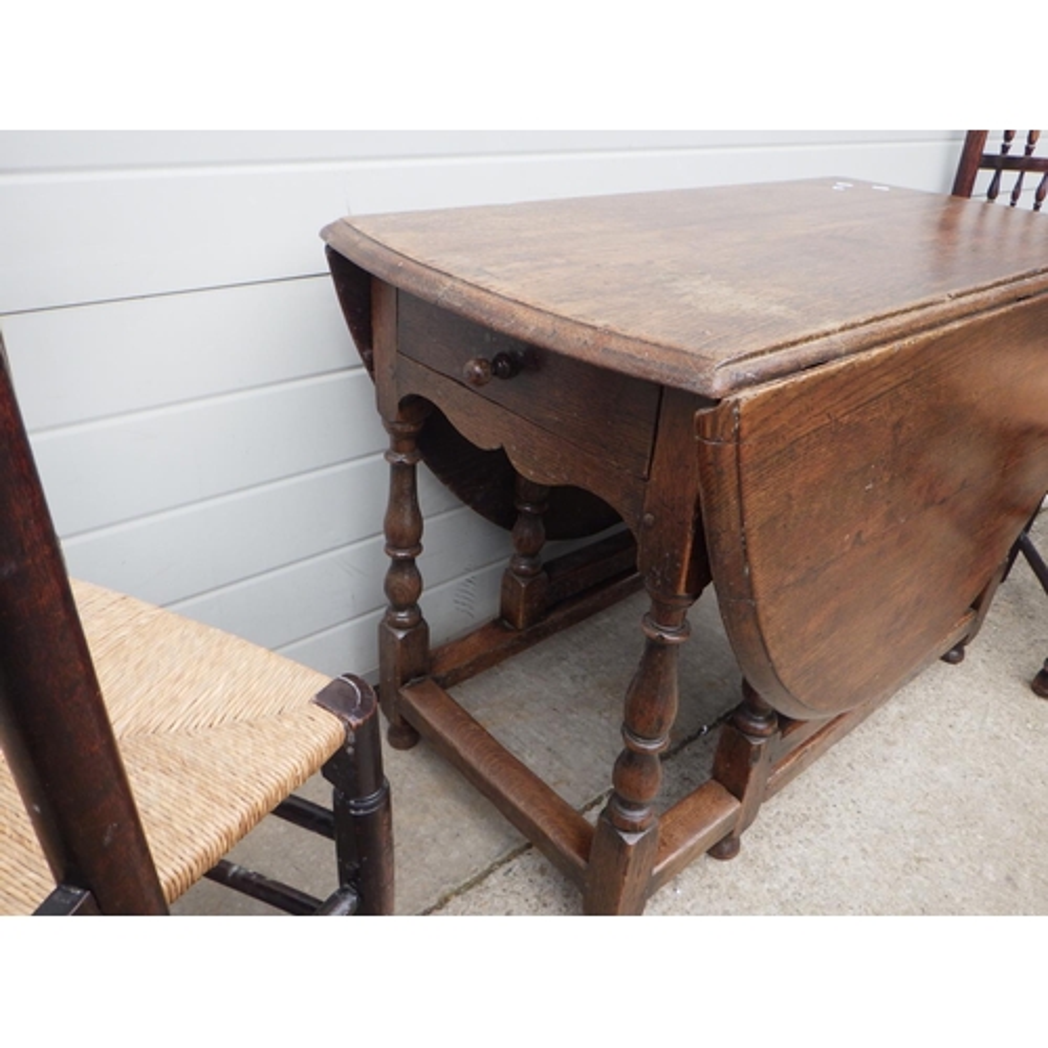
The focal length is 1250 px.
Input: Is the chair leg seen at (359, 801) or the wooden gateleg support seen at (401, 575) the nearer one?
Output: chair leg
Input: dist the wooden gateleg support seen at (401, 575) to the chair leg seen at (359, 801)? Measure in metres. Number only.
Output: 0.56
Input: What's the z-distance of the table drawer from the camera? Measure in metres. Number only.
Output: 1.41
